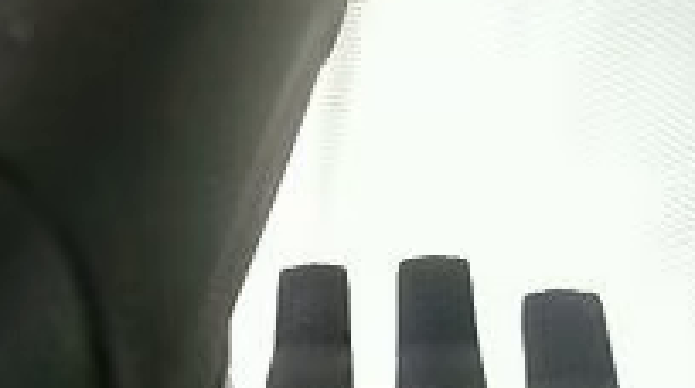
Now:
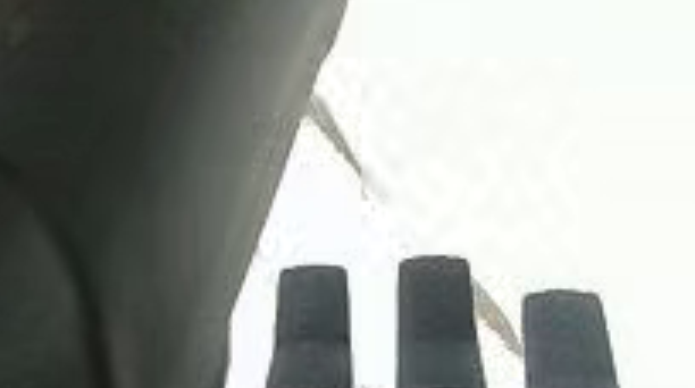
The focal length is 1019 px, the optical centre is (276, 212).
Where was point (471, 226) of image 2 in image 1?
hidden
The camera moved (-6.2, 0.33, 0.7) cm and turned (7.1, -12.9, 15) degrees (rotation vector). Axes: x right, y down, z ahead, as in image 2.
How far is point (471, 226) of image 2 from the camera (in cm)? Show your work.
Match in image 1: hidden, so can't triangulate
Depth ~ 57.4 cm
